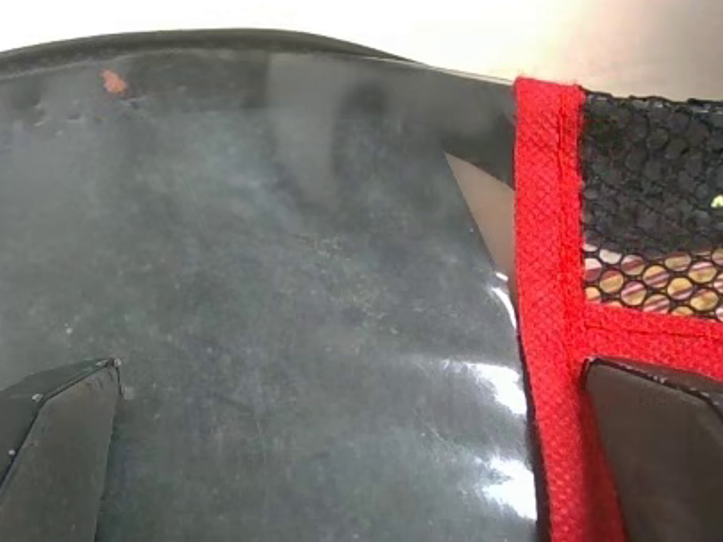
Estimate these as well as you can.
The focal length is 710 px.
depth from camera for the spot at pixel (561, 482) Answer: 9.9 cm
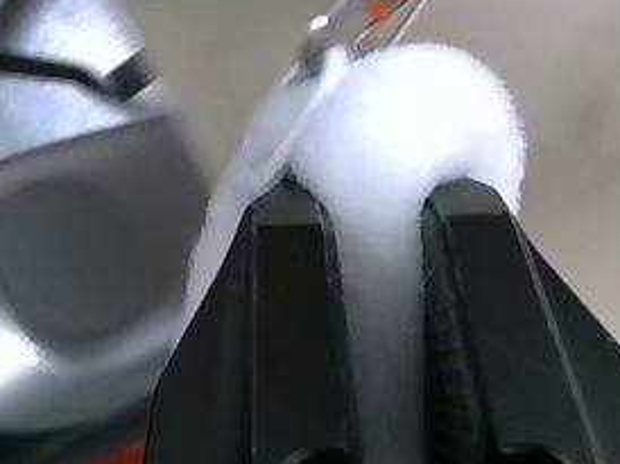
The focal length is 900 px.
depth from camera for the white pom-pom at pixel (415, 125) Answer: 8.6 cm
